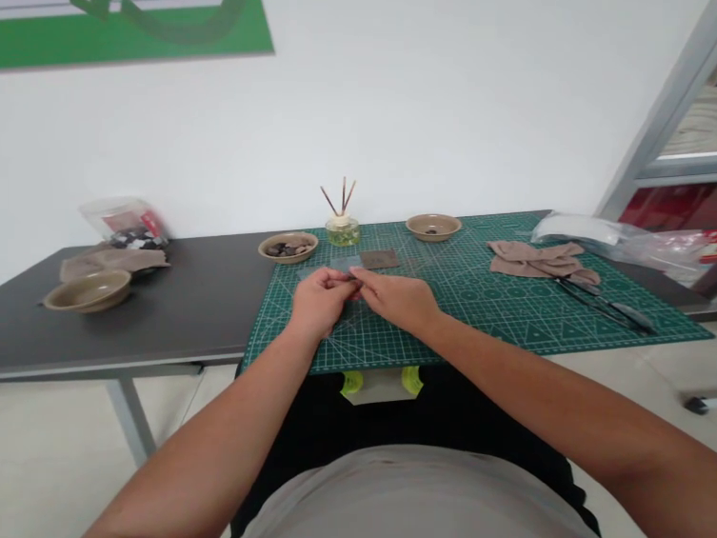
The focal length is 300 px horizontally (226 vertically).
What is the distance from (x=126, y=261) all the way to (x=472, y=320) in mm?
633

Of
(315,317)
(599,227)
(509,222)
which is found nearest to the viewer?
(315,317)

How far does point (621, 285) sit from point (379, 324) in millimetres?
386

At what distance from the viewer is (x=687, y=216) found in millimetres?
1356

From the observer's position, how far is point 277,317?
46.4 centimetres

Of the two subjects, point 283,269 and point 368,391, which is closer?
point 283,269

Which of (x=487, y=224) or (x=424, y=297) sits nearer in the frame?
(x=424, y=297)

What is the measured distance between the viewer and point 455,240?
61.1 cm

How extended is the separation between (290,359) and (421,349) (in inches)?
6.42

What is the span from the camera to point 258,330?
0.443m

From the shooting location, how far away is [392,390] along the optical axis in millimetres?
1058

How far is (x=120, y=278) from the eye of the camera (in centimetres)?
52.9

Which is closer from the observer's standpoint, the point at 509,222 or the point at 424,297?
the point at 424,297

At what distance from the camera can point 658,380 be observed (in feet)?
3.388

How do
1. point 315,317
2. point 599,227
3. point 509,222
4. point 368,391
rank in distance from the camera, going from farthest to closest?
point 368,391 → point 509,222 → point 599,227 → point 315,317

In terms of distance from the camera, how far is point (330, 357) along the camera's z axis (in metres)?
0.399

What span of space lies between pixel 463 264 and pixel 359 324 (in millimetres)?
241

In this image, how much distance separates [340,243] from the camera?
619mm

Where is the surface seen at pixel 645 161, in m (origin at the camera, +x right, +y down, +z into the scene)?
(0.619, -0.306, 0.591)

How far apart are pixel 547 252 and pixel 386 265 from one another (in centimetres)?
28.6

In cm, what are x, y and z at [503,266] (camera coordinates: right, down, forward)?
(25.3, -0.7, 51.0)

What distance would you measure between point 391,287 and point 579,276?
321mm

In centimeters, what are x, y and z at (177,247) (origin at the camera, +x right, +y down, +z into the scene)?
(-42.7, -7.0, 71.4)
